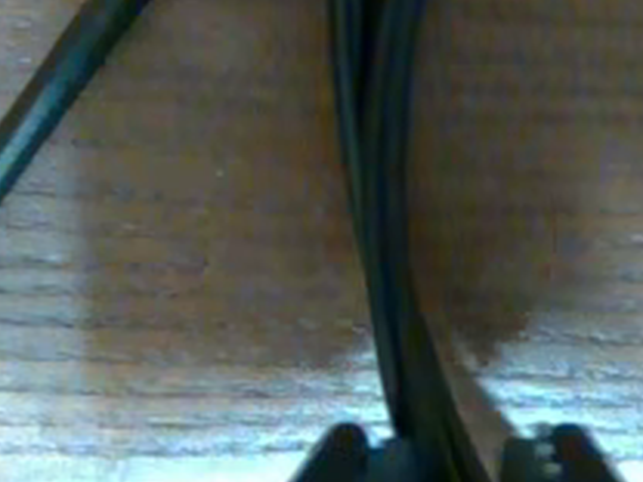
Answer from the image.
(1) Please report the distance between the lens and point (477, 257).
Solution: 11cm.
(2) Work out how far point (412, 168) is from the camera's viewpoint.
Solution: 11cm.
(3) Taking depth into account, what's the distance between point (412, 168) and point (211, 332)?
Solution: 3cm.
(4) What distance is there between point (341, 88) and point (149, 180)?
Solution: 2cm.
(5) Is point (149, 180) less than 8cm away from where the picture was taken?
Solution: No.
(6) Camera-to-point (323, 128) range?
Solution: 11cm.
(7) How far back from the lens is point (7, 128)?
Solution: 11cm.
